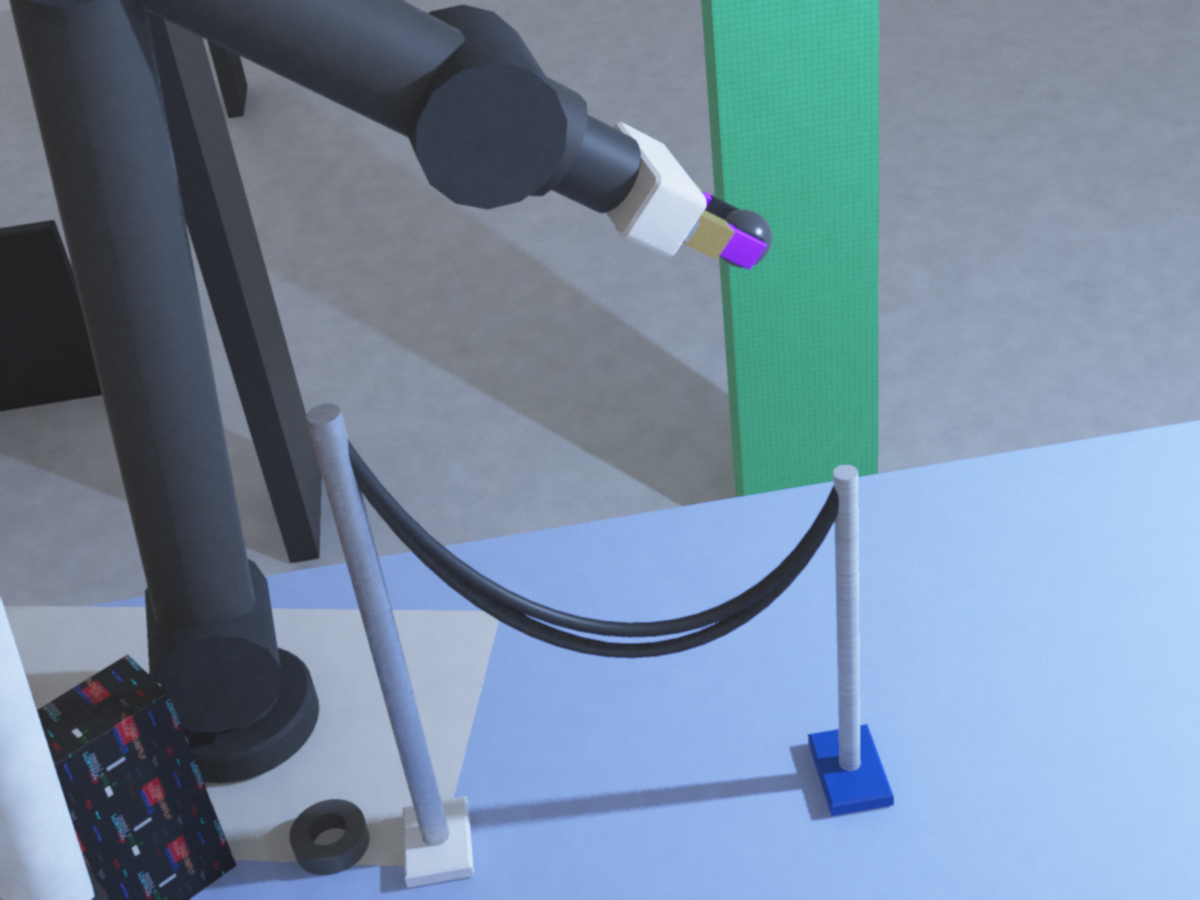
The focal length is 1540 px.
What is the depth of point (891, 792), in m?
1.227
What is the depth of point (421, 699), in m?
1.384
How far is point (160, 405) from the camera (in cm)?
113.1
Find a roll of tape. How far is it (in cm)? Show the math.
Pixel: (335, 851)
Opposite edges: (292, 849), (366, 824)
Apparent size = sqrt((366 - 292)^2 + (849 - 824)^2) = 78 px
Actual size ≈ 6.1 cm
Distance from the camera = focal length * actual size / apparent size = 1540 * 6.1 / 78 = 120.4 cm
